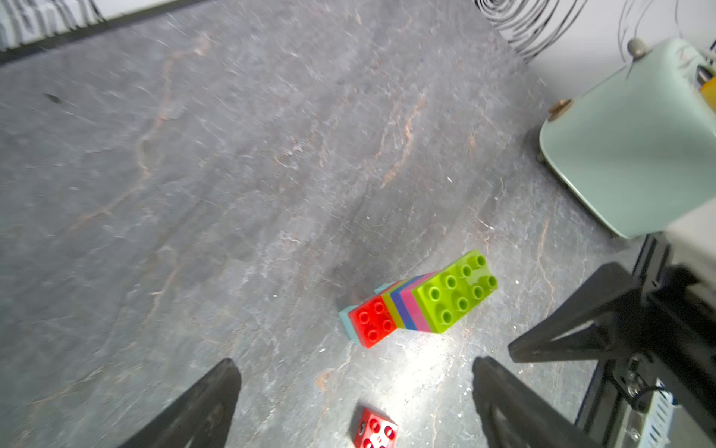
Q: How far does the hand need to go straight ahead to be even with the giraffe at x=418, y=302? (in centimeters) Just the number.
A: 7
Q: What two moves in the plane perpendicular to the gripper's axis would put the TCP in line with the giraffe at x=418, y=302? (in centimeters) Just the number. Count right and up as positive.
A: [4, -4]
